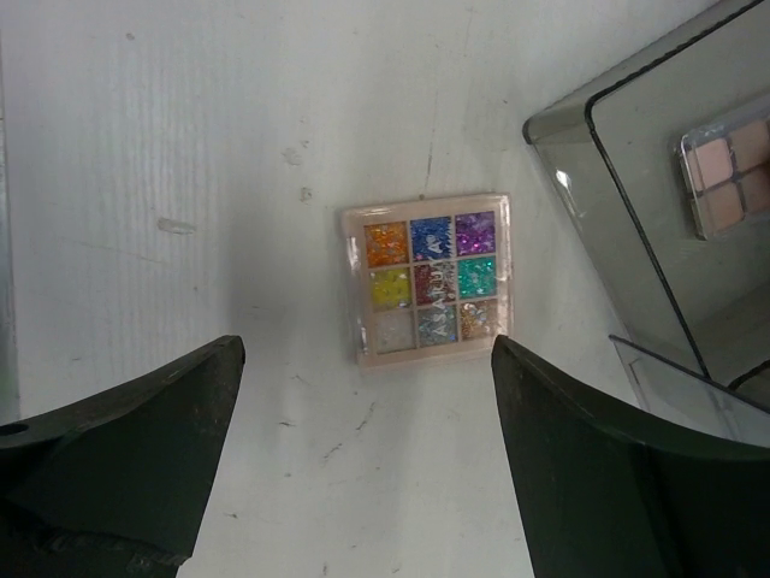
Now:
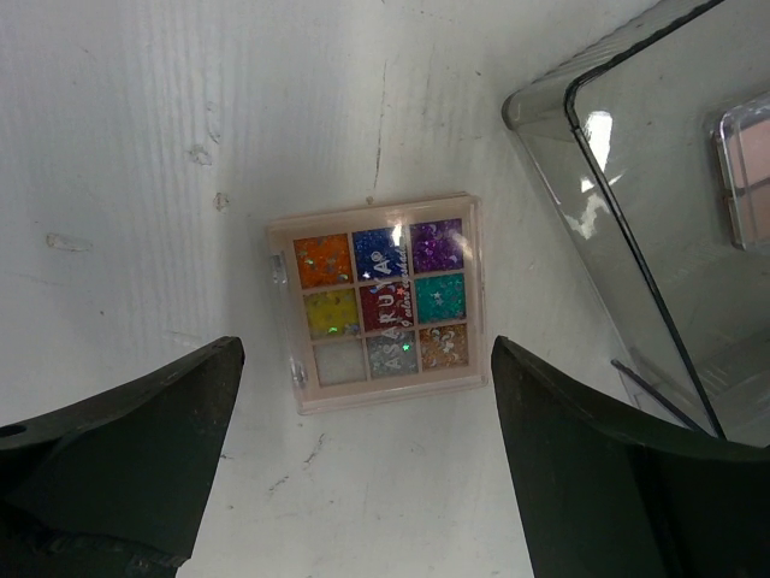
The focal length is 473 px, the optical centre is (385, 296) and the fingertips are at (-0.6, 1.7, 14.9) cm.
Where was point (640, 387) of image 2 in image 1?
[635, 354]
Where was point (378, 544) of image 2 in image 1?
[415, 512]
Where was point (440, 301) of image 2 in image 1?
[476, 280]
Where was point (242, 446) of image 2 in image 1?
[303, 413]
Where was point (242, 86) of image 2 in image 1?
[328, 104]
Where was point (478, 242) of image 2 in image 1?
[506, 231]
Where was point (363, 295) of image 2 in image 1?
[416, 273]
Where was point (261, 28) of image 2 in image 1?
[345, 61]
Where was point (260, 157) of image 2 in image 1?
[338, 160]
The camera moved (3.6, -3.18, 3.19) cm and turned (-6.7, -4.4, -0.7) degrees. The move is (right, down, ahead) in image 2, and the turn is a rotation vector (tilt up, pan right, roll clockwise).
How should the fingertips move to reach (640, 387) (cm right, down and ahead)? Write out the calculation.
Same point in image 1: (635, 354)
Lens distortion: small
With the camera's turn undone = (635, 354) rotated by (6.7, 4.4, 0.7) degrees = (681, 303)
Shift in y = 303 - 387 = -84 px
Pixels from centre = 303 - 296 = 7 px
Depth = (focal length * move down - pixels from centre * move ahead) / shift = (473 * (-3.18) - 7 * 3.19) / (-84) = (-1504.14 - 22.33) / (-84) = -1526.47 / (-84) = 18.2 cm
Right of the camera = (x - centre x) * depth / focal length = (640 - 385) * 18.2 / 473 = 9.8 cm
Down from the camera = (y - centre y) * depth / focal length = (387 - 296) * 18.2 / 473 = 3.5 cm
Offset = (right, down, depth) - fingertips = (9.8, 3.5, 18.2) - (-0.6, 1.7, 14.9) = (10.4, 1.8, 3.3) cm
Between the fingers? no
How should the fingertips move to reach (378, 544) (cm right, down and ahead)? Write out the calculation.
Same point in image 1: (415, 512)
Lens distortion: small
With the camera's turn undone = (415, 512) rotated by (6.7, 4.4, 0.7) degrees = (447, 450)
Shift in y = 450 - 544 = -94 px
Pixels from centre = 450 - 296 = 154 px
Depth = (focal length * move down - pixels from centre * move ahead) / shift = (473 * (-3.18) - 154 * 3.19) / (-94) = (-1504.14 - 491.26) / (-94) = -1995.4 / (-94) = 21.2 cm
Right of the camera ~ -0.3 cm
Down from the camera ~ 11.3 cm
Offset = (right, down, depth) - fingertips = (-0.3, 11.3, 21.2) - (-0.6, 1.7, 14.9) = (0.3, 9.6, 6.3) cm
Between the fingers? no
